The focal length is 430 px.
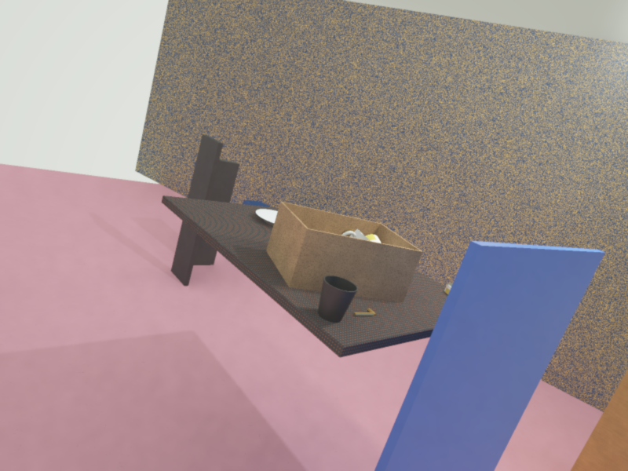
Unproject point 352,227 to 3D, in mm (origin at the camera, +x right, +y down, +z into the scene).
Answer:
(132, -28, 1457)

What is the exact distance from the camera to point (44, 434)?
63.10 inches

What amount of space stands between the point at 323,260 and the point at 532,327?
22.11 inches

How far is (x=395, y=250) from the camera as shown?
1.233 meters

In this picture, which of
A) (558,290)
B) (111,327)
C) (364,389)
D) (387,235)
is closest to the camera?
(558,290)

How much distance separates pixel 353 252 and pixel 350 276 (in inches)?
2.93

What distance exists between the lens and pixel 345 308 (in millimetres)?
1029

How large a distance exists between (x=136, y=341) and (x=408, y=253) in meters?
1.694

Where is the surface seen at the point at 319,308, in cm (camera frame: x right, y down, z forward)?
(1.4, 17.7, 104.2)

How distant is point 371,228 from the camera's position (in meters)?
1.484

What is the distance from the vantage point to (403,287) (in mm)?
1293

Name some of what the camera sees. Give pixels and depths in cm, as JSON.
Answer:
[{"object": "cup", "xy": [335, 297], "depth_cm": 100.5}]

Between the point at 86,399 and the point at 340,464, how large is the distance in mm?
1132

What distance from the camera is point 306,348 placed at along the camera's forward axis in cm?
276.3

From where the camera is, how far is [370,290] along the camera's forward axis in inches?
49.37

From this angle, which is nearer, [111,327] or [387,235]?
[387,235]

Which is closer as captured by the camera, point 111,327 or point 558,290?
point 558,290

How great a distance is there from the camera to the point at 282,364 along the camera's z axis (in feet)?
8.237
